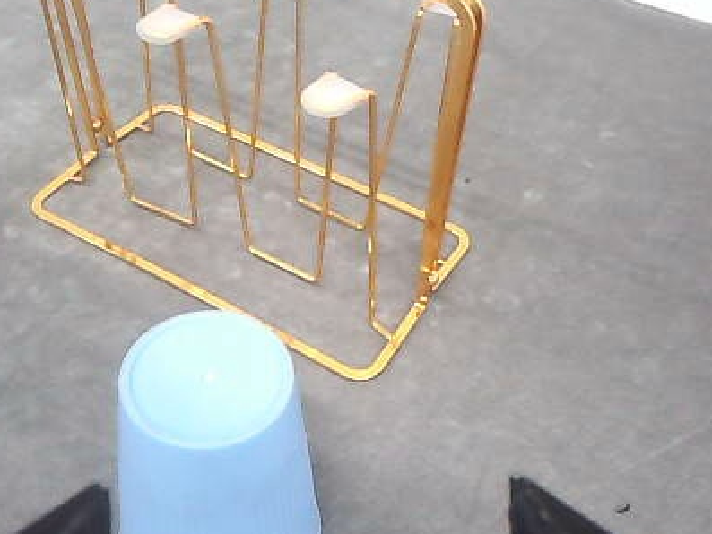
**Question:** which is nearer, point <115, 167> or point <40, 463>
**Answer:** Point <40, 463>

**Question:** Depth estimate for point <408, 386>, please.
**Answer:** 39.3cm

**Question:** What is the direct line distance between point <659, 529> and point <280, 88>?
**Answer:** 36.7cm

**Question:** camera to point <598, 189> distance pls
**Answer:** 51.0cm

